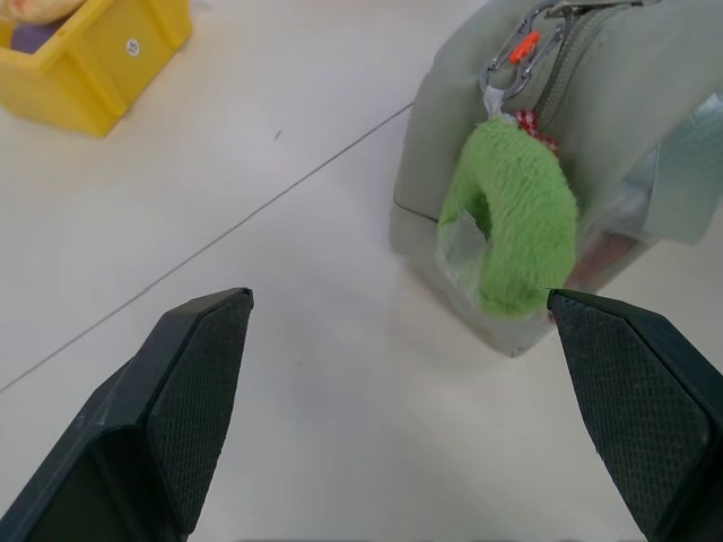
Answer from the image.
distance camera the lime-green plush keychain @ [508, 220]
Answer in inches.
about 4.8 inches
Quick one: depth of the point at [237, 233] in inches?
about 11.4 inches
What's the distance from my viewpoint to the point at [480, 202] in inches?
about 5.7 inches
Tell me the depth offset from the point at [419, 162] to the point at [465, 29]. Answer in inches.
about -1.1 inches
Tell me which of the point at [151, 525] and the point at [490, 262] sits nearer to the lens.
the point at [151, 525]
